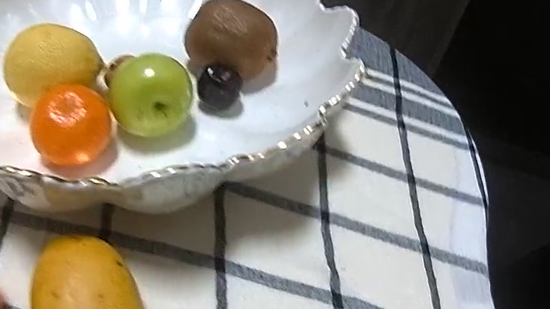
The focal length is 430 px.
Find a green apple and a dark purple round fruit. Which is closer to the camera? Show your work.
Green apple: at (147, 88), depth ≈ 21.6 cm
Dark purple round fruit: at (217, 88), depth ≈ 25.0 cm
Compare the depths: 21.6 < 25.0
Closer to the camera: green apple
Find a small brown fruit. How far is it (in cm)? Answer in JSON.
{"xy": [229, 31], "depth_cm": 25.2}
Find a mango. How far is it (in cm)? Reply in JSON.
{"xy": [82, 277], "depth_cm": 16.1}
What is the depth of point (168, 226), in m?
0.222
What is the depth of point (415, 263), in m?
0.227
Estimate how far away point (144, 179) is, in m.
0.152
